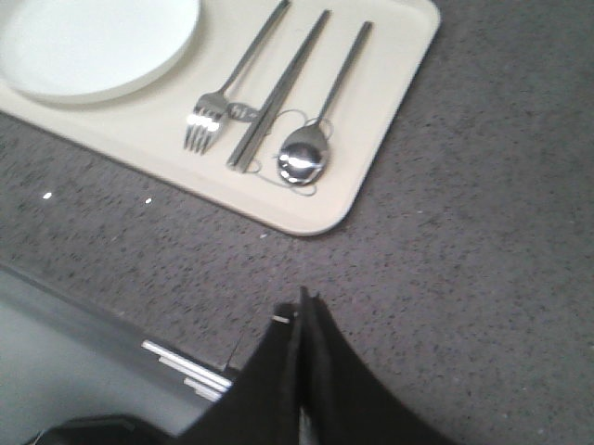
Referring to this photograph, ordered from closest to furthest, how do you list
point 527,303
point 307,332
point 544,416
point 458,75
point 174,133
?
point 307,332 < point 544,416 < point 527,303 < point 174,133 < point 458,75

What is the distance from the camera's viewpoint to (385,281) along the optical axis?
0.992 ft

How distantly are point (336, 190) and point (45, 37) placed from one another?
0.964 ft

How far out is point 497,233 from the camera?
12.58 inches

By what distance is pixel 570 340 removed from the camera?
285 millimetres

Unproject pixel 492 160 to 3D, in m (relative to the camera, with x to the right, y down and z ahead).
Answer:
(0.150, -0.039, 0.349)

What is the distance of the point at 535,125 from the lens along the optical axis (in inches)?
14.39

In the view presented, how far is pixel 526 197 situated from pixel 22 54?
0.425 metres

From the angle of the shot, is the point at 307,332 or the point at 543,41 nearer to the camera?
the point at 307,332

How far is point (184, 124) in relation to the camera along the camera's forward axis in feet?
1.191

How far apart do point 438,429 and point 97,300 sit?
0.221m

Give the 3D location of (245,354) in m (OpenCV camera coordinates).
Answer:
(-0.030, 0.087, 0.280)

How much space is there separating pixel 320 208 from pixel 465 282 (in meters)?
0.109

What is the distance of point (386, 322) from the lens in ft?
0.949

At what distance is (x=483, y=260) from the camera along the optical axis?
310mm

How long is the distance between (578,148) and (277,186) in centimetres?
23.4

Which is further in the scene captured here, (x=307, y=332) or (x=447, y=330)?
(x=447, y=330)

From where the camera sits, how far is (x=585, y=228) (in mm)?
322

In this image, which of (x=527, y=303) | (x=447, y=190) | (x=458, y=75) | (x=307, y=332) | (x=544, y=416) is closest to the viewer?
(x=307, y=332)

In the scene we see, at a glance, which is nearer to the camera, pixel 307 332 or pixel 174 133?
pixel 307 332

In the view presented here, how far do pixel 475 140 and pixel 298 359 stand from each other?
316mm

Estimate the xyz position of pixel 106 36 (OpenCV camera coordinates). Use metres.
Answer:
(-0.166, -0.155, 0.407)

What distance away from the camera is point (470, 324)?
28.9cm
